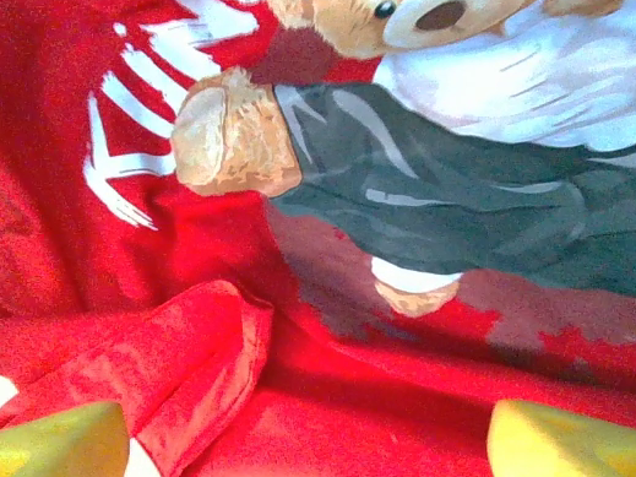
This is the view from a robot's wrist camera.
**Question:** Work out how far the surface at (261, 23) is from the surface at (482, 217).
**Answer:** 0.127 m

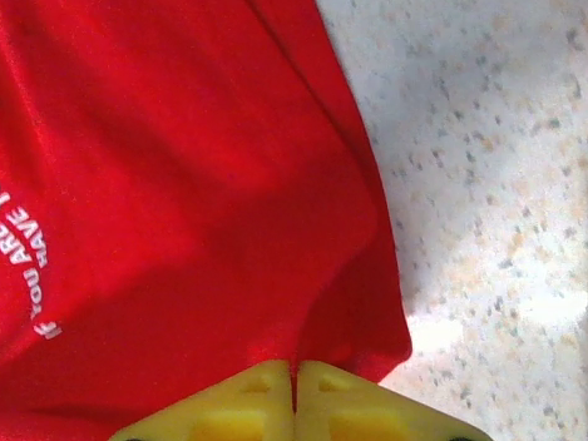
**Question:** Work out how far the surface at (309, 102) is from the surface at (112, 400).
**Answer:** 0.149 m

